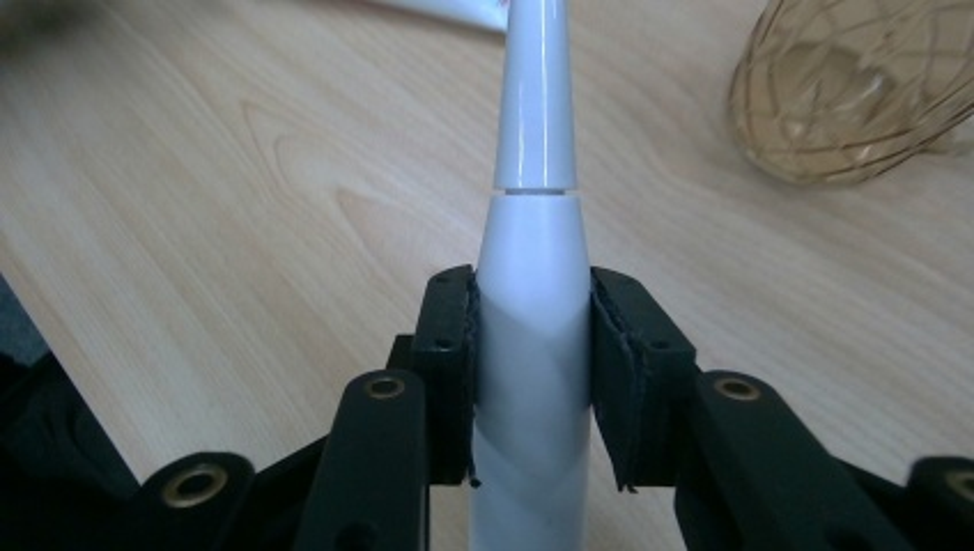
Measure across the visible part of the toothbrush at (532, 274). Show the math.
True size ≈ 2.1 cm
Opposite edges: (476, 274), (589, 276)
Apparent size = √((589 - 476)² + (276 - 274)²) = 113 px
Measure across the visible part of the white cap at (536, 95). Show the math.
True size ≈ 1.2 cm
Opposite edges: (504, 95), (570, 95)
Apparent size = 570 - 504 = 66 px
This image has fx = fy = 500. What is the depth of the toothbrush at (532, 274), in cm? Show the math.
Distance = focal length · true size / apparent size = 500 · 2.1 / 113 = 9.3 cm
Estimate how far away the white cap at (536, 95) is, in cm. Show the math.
Distance = focal length · true size / apparent size = 500 · 1.2 / 66 = 9.1 cm
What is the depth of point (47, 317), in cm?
20.8
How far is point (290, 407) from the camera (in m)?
0.185
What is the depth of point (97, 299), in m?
0.208
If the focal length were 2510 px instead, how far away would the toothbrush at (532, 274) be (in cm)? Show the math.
Distance = focal length · true size / apparent size = 2510 · 2.1 / 113 = 46.6 cm
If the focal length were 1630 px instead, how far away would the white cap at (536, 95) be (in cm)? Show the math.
Distance = focal length · true size / apparent size = 1630 · 1.2 / 66 = 29.6 cm
